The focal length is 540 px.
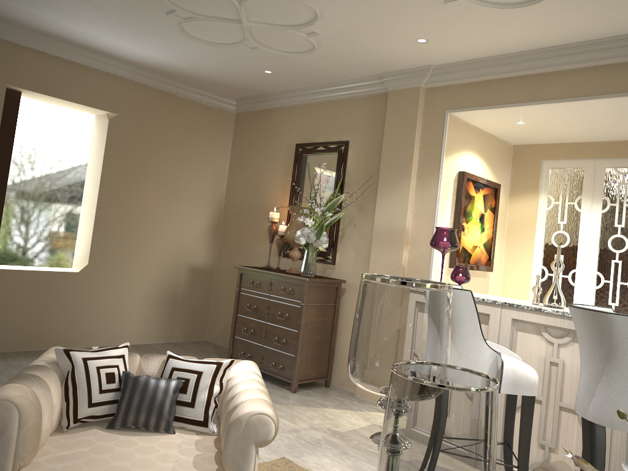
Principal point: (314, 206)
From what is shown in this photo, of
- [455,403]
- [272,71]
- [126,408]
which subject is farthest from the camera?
[272,71]

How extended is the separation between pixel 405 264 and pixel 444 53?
1.44 m

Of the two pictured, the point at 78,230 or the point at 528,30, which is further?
the point at 78,230

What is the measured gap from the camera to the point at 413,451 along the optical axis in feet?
3.48

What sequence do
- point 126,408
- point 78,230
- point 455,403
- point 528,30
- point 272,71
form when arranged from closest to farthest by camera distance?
point 455,403 → point 126,408 → point 528,30 → point 272,71 → point 78,230

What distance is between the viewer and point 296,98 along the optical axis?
15.7 ft

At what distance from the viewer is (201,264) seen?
5223 millimetres

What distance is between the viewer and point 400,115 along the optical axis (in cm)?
397

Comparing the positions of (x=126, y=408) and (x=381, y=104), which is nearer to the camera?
(x=126, y=408)

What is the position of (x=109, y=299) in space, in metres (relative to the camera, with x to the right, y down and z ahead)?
(-1.72, 0.78, 4.57)

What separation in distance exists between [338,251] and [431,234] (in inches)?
33.0

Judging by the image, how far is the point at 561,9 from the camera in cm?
275

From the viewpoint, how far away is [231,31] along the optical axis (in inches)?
140

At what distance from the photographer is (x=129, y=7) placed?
3.35 meters

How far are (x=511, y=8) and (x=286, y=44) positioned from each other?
1519 mm

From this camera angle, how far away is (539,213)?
14.2 feet

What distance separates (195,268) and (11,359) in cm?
175

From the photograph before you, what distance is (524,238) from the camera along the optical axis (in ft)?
14.4

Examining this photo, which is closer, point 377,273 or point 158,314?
point 377,273

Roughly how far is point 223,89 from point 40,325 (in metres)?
2.53

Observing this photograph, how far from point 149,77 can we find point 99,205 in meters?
1.19

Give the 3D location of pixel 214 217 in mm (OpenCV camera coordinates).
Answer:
(-970, 108, 5317)

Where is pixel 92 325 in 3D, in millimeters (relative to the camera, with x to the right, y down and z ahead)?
(-1823, 986, 4478)
